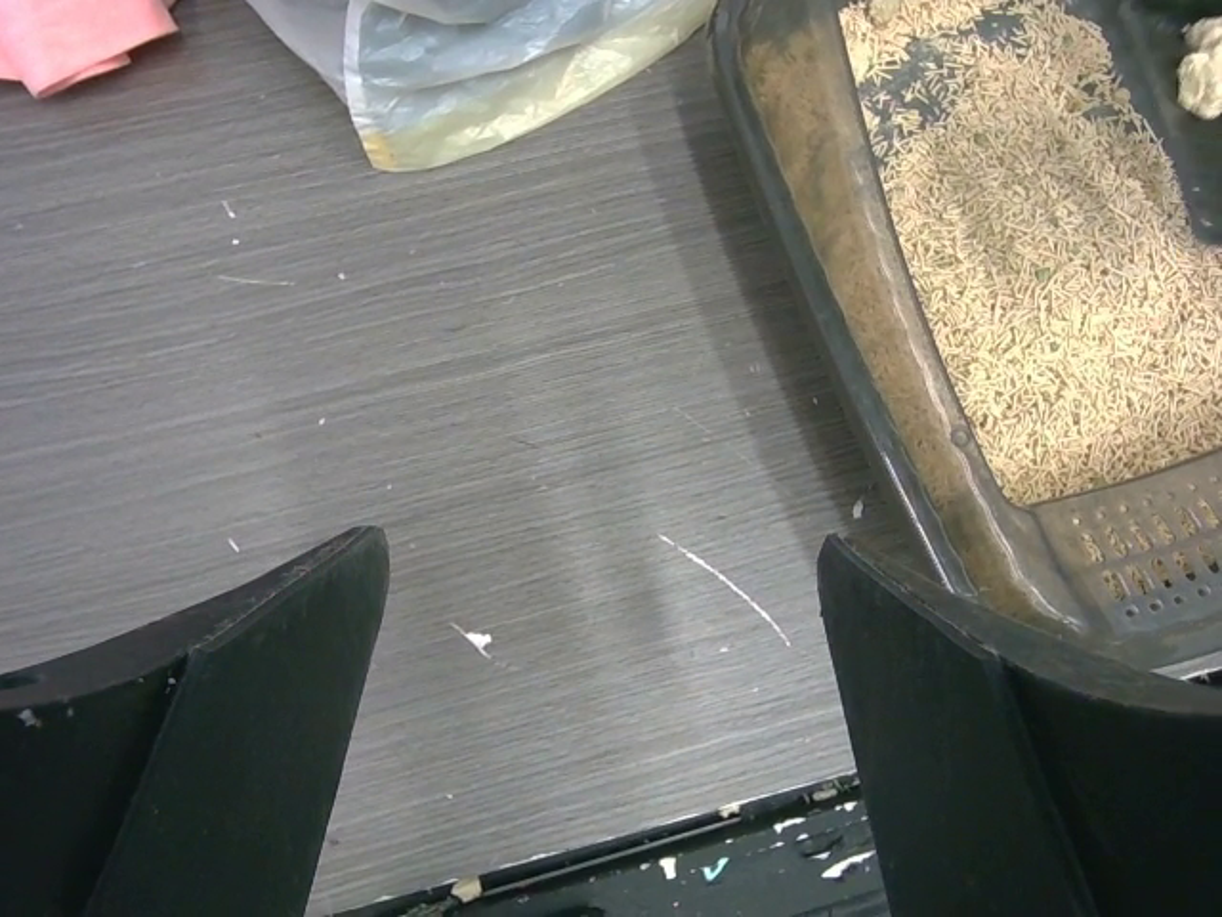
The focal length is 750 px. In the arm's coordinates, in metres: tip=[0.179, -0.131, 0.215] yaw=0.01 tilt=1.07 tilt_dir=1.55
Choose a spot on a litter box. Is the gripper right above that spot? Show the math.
Litter box: pixel (1114, 568)
Where the gripper would land: (575, 580)
Gap right in the picture ~ 0.202 m
Gap up in the picture ~ 0.004 m
Picture right, in the arm's axes = (cos(yaw), sin(yaw)) = (cos(0.01), sin(0.01)) = (1.000, 0.010)
Picture up, in the arm's axes = (-sin(yaw), cos(yaw)) = (-0.010, 1.000)
Move = gap right * picture right + gap up * picture up = 0.202 * (1.000, 0.010) + 0.004 * (-0.010, 1.000) = (0.202, 0.006) m
Goal = tip + move = (0.179, -0.131) + (0.202, 0.006) = (0.381, -0.125) m
Distance to move = sqrt(0.202**2 + 0.006**2) = 0.202 m
Lined up (within 0.02 m)? 0.202 >= 0.02, so no
